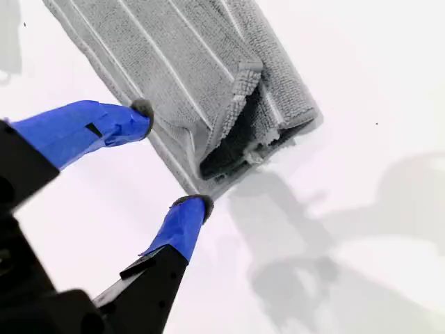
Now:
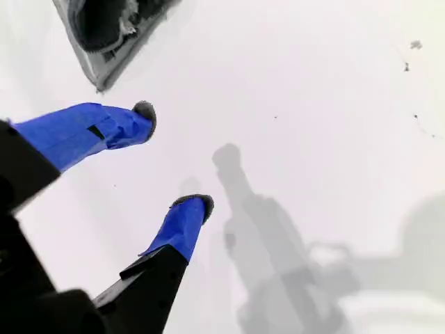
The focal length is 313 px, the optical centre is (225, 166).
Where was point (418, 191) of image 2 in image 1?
out of view
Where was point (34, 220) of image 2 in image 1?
[80, 270]
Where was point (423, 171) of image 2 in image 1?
out of view
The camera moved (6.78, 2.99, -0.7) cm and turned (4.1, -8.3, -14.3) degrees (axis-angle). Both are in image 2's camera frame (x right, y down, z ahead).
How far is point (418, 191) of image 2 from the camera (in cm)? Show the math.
In image 1: out of view, so can't triangulate
Depth ≈ 13.3 cm
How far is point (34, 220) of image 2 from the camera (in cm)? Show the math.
In image 1: (80, 270)
Lens distortion: small
Corrected for the turn = (80, 270) rotated by (-4.1, 8.3, 14.3) degrees = (107, 256)
Disparity in x = 107 - 34 = 73 px
Pixels from centre = 107 - 225 = -118 px
Depth = (focal length · move right - pixels from centre · move ahead) / disparity = (313 · 6.78 - (-118) · (-0.7)) / 73 = (2122.14 - 82.6) / 73 = 2039.54 / 73 = 27.9 cm
